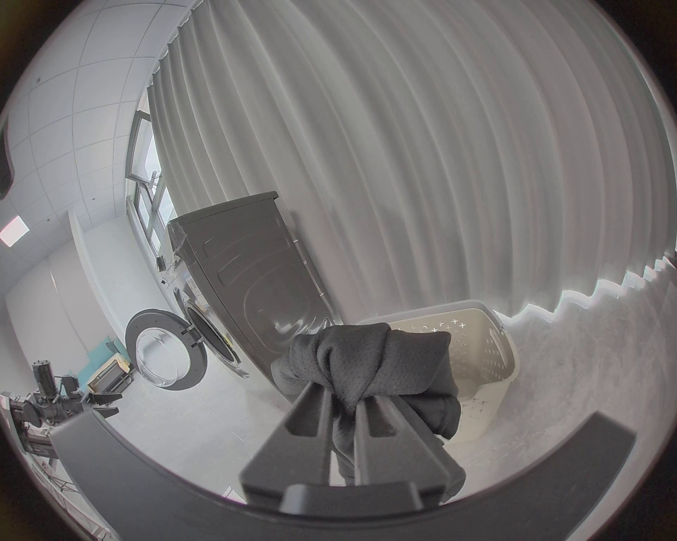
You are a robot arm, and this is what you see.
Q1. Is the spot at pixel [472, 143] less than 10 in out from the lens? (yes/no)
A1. no

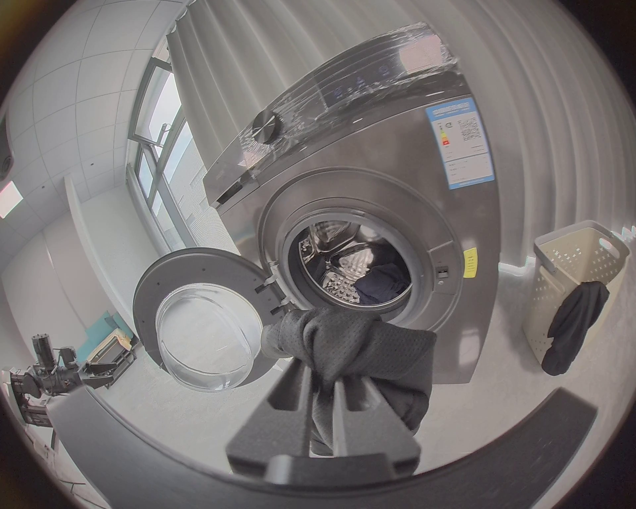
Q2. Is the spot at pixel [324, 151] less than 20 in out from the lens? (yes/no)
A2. yes

